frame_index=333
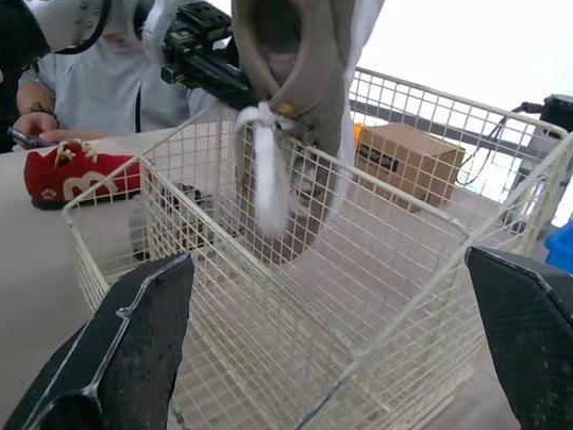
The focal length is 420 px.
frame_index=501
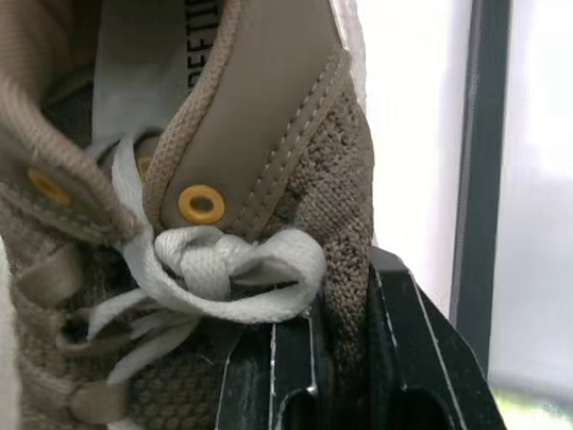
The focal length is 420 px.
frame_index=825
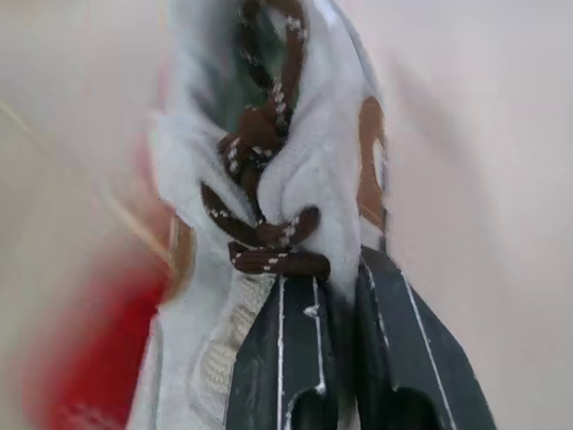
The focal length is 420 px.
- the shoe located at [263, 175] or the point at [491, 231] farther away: point at [491, 231]
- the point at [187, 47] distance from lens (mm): 96
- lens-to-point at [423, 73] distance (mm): 227
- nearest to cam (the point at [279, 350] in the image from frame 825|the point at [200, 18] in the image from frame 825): point at [279, 350] in the image from frame 825
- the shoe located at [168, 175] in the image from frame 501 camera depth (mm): 72
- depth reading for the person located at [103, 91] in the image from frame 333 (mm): 928
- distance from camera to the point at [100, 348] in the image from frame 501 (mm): 79
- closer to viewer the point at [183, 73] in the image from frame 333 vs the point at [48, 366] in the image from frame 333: point at [48, 366] in the image from frame 333
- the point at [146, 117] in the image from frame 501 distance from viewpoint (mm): 89
